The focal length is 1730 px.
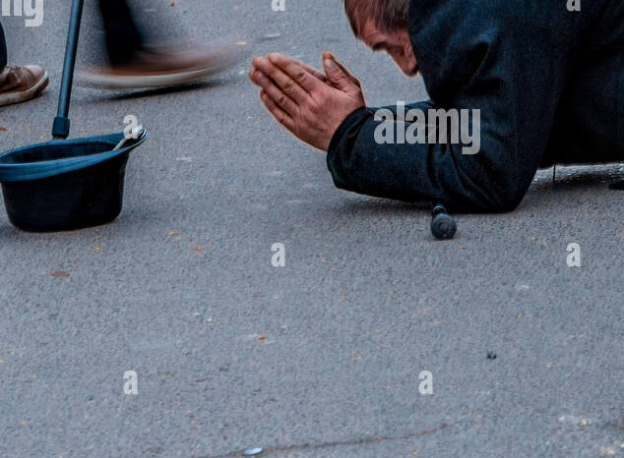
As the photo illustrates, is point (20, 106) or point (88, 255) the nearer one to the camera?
point (88, 255)

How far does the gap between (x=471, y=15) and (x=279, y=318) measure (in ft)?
2.37

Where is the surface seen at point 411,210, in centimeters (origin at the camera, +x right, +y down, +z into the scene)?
(22, -4, 376)

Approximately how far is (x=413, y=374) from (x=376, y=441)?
254mm

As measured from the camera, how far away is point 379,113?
3.68 meters

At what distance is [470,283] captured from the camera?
3.36m

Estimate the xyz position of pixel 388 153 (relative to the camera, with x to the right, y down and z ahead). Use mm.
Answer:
(160, -158, 3625)

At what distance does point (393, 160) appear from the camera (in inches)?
143

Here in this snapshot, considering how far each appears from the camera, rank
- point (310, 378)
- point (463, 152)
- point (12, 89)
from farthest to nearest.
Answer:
1. point (12, 89)
2. point (463, 152)
3. point (310, 378)

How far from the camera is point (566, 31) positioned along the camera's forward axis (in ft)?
11.3

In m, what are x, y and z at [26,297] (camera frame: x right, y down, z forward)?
(-0.56, 0.13, 3.45)

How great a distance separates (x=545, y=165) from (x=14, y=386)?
1254 mm

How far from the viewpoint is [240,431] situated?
285 cm

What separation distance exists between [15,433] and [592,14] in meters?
1.42

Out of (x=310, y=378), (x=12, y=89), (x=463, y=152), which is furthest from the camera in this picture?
(x=12, y=89)

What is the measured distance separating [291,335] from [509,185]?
25.8 inches

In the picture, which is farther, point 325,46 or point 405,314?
point 325,46

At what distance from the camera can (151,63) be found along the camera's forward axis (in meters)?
4.62

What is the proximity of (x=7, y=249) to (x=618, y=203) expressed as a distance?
1.31 m

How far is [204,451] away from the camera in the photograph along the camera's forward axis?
2792mm

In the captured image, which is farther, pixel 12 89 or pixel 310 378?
pixel 12 89

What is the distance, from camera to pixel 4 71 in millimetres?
4604

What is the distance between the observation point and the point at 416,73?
356 centimetres
